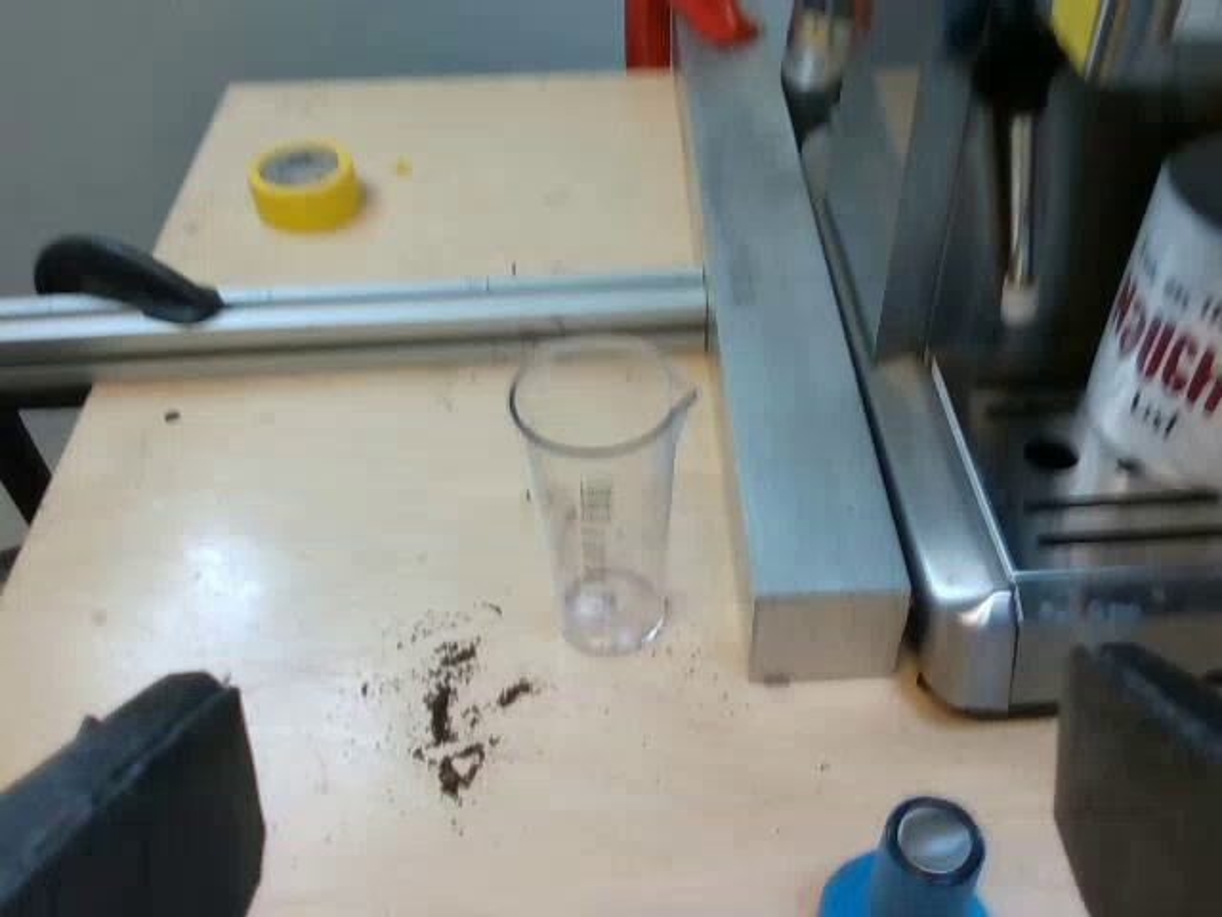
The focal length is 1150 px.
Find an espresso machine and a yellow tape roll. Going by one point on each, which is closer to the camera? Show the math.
Espresso machine: at (965, 574), depth: about 37.3 cm
Yellow tape roll: at (304, 184), depth: about 61.1 cm
Comparison: 37.3 < 61.1
Answer: espresso machine
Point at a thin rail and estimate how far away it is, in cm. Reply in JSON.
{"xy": [421, 312], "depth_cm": 53.1}
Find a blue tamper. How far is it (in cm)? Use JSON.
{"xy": [927, 854], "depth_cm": 29.3}
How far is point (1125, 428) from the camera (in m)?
0.40
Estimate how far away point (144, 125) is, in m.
0.86
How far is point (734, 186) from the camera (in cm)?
54.4
